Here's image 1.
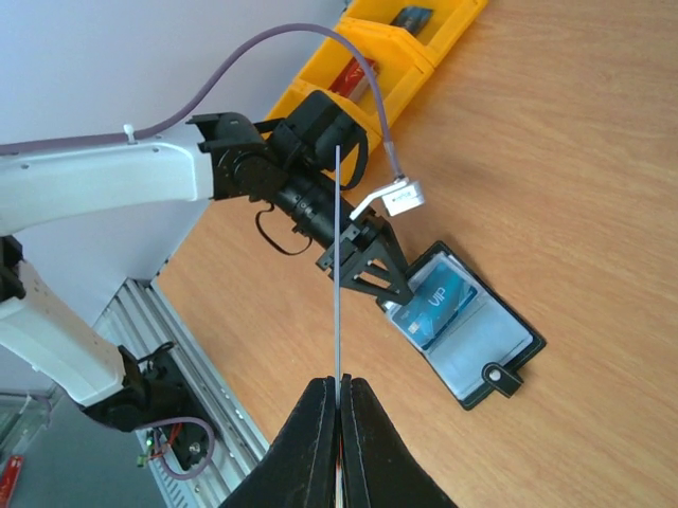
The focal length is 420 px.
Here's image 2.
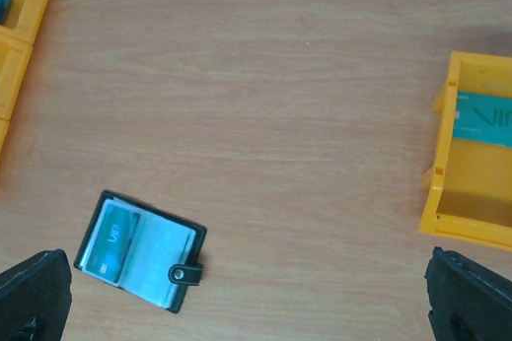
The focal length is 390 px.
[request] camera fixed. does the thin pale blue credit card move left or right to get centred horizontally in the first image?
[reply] left
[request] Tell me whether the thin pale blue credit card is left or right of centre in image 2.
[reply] right
